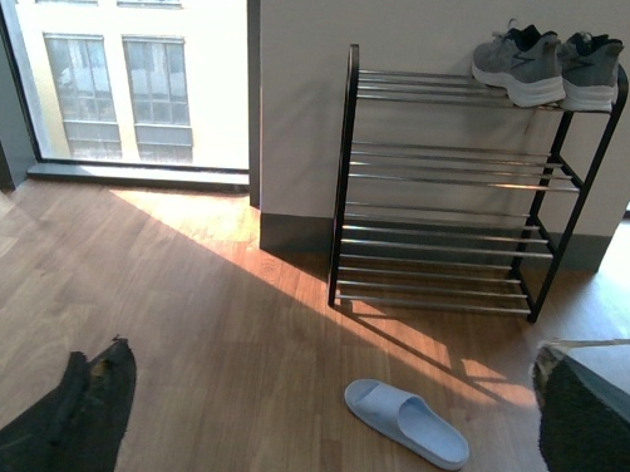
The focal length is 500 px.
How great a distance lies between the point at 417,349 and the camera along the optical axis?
1.062 metres

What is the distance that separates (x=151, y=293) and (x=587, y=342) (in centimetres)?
99.3

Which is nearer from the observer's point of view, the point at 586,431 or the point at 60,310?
the point at 586,431

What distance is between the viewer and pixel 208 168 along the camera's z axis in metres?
1.703

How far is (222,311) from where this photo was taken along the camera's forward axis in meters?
1.143

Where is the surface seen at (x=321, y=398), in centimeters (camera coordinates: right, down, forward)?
(1.3, 31.0, 94.8)

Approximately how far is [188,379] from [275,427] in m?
0.204

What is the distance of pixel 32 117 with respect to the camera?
158.5 centimetres

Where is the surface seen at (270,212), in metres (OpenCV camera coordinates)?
(-0.115, -0.059, 1.276)

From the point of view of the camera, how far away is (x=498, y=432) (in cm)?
90.4

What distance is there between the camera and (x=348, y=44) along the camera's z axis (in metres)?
1.024

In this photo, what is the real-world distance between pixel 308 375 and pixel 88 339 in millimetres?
486

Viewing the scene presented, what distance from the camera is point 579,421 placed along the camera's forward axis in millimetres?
86

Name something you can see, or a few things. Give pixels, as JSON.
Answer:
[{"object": "rack", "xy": [448, 230]}]

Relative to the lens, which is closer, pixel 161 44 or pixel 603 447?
pixel 603 447

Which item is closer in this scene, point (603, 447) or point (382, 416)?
point (603, 447)

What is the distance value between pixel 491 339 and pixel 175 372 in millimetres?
671

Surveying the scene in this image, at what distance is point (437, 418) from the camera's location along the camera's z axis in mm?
902
